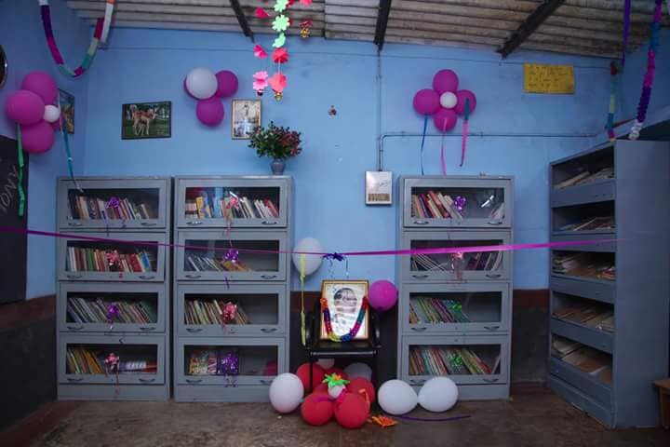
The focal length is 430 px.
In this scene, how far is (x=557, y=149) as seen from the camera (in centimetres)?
389

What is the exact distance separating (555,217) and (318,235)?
6.86ft

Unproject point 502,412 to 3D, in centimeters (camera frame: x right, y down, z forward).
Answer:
(126, 142, 326)

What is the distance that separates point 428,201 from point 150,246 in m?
2.28

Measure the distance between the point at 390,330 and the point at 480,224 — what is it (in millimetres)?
1173

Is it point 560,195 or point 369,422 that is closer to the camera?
point 369,422

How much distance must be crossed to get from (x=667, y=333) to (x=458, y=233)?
155 cm

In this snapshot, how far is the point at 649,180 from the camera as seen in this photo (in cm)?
301

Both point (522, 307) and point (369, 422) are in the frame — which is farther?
point (522, 307)

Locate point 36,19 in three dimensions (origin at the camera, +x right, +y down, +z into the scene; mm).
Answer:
(-2180, -1493, 3164)

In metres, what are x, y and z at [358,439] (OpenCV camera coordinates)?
(0.16, 1.41, 2.84)

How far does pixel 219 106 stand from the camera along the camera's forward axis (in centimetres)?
369

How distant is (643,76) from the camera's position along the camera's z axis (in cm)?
365

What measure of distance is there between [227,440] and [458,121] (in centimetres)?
311

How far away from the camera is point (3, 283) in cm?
287

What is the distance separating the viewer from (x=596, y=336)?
3.15 metres

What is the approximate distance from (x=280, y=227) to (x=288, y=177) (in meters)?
0.41

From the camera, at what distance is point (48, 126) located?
10.4 feet

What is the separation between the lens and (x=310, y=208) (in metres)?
3.79

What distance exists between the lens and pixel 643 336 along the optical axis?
297 centimetres
